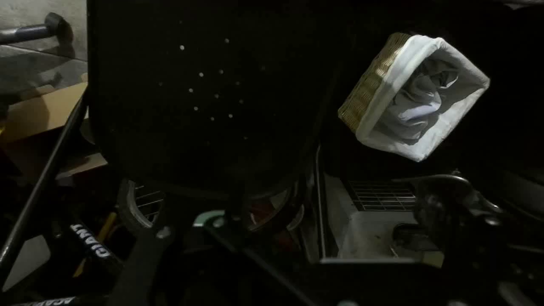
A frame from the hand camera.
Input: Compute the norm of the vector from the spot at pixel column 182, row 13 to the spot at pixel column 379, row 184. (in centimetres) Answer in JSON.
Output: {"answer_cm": 101.8}
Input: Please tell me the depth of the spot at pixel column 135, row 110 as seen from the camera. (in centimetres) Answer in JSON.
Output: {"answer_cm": 52.8}
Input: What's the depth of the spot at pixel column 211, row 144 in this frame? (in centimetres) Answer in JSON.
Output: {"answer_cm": 57.4}
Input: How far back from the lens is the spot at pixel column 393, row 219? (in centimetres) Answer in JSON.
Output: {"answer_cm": 104.1}
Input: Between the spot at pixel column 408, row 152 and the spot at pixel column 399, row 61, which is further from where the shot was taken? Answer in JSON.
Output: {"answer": "spot at pixel column 408, row 152"}
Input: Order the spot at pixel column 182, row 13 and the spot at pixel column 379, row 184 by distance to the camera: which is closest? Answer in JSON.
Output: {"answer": "spot at pixel column 182, row 13"}
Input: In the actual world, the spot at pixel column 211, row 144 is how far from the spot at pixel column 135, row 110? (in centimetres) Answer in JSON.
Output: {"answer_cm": 13.9}
